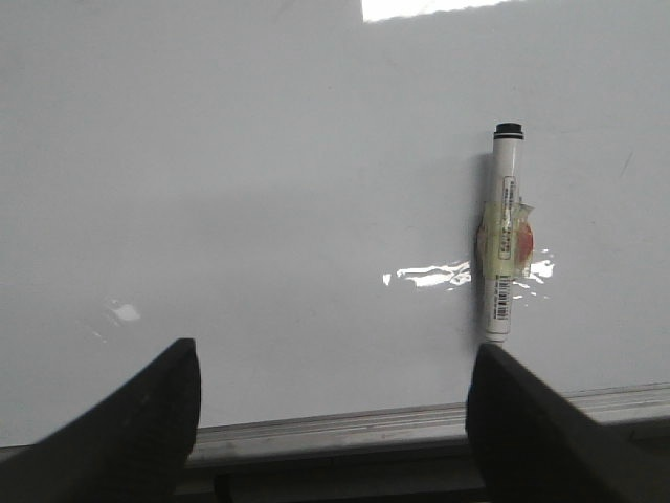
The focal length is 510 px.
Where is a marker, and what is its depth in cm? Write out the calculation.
Pixel: (500, 210)
Opposite edges: (485, 231), (516, 233)
Size in the image = sqrt((516 - 485)**2 + (233 - 231)**2) = 31 px
Physical size ~ 1.6 cm
Depth = focal length * physical size / size in the image = 510 * 1.6 / 31 = 26.3 cm
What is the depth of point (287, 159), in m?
0.30
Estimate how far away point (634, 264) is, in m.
0.30
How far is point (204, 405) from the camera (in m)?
0.31
